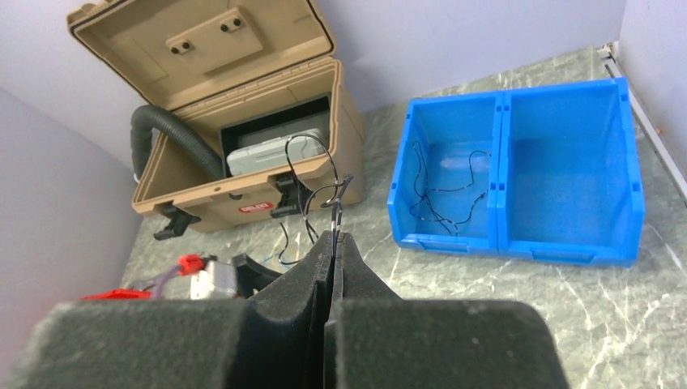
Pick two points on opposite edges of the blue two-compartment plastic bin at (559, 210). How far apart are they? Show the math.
True size ≈ 24.7 cm
Edge pixels: (504, 92), (521, 257)
Size in the image = √((521 - 504)² + (257 - 92)²) = 166 px
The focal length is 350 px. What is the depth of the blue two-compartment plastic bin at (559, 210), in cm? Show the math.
Distance = focal length · true size / size in the image = 350 · 24.7 / 166 = 52.1 cm
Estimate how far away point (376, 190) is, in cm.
68.3
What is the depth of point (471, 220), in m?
0.57
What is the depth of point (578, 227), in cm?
50.1
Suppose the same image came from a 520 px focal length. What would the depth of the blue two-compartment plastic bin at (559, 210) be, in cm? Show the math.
Distance = focal length · true size / size in the image = 520 · 24.7 / 166 = 77.4 cm
